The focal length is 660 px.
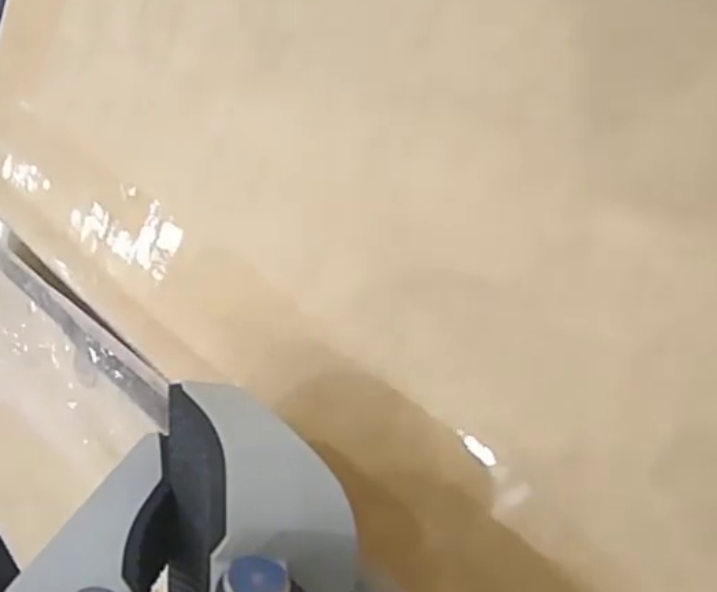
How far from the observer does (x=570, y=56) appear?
0.320 feet

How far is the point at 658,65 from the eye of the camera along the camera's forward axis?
0.300 feet

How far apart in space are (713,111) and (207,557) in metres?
0.083

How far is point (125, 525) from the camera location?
0.088 meters

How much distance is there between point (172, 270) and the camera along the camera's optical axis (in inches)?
5.34

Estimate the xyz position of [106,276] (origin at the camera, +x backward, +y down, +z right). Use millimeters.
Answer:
(-145, -4, -57)

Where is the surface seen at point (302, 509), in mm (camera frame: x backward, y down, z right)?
(-89, 30, -8)

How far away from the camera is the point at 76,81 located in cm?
15.7

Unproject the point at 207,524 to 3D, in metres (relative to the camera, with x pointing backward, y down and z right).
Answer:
(-0.089, 0.033, -0.021)

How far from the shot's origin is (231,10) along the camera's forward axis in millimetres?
132

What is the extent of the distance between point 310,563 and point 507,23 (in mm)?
79

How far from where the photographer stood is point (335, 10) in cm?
11.9

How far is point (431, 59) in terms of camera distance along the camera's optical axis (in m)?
0.109

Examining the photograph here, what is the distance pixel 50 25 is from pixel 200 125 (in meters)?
0.065

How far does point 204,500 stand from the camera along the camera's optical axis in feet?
0.298

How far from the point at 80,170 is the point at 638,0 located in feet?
0.379
